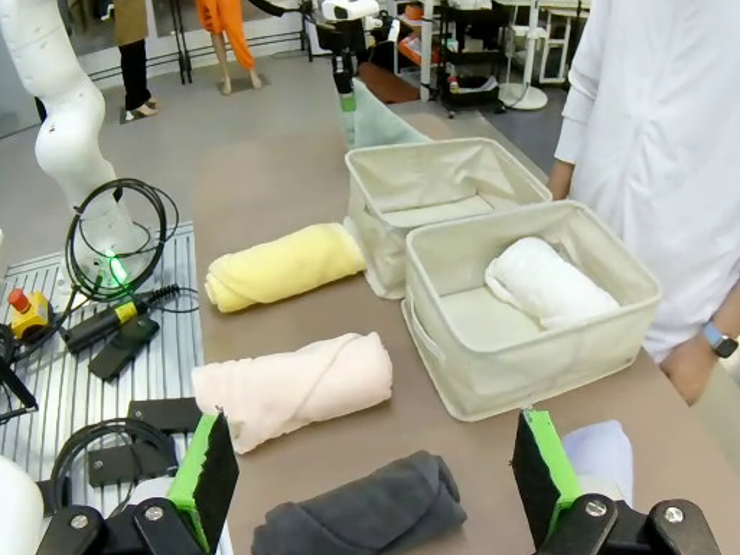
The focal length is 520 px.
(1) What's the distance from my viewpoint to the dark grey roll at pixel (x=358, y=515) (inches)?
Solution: roughly 18.1 in
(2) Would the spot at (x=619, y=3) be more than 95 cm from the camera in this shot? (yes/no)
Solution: no
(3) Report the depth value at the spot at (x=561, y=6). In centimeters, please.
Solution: roughly 288.6 cm
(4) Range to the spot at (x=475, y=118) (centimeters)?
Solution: roughly 315.4 cm
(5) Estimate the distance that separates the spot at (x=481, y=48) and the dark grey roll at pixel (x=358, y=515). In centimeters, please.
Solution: roughly 307.9 cm
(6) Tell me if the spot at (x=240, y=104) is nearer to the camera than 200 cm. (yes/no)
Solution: no
